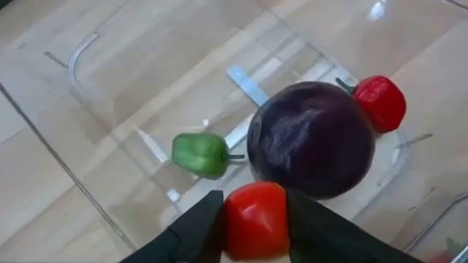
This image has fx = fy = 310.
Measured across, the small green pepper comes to 37 mm.
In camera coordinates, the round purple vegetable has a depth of 158 mm.
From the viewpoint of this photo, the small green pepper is 192 mm away.
